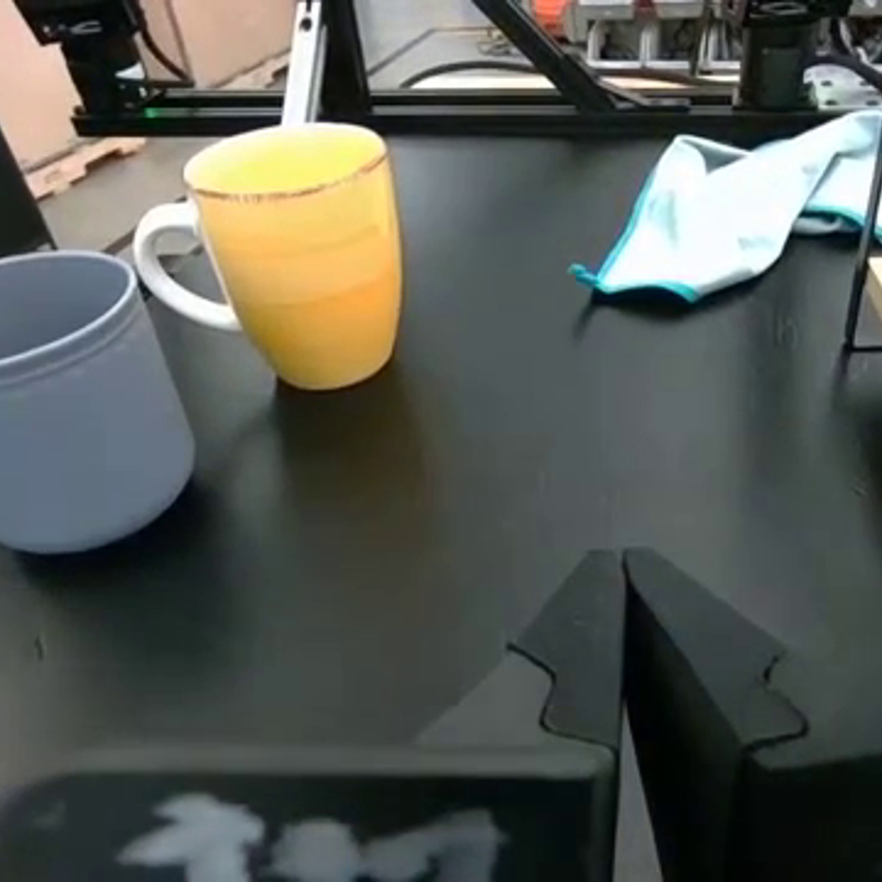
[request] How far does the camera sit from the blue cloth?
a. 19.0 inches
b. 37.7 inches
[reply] a
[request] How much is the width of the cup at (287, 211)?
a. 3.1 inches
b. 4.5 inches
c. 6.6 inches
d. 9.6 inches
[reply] b
